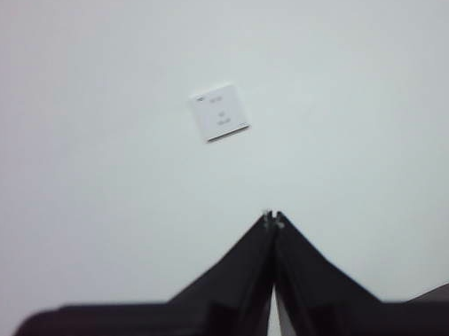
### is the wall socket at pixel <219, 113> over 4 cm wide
Yep.

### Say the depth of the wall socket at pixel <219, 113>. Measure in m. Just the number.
0.812

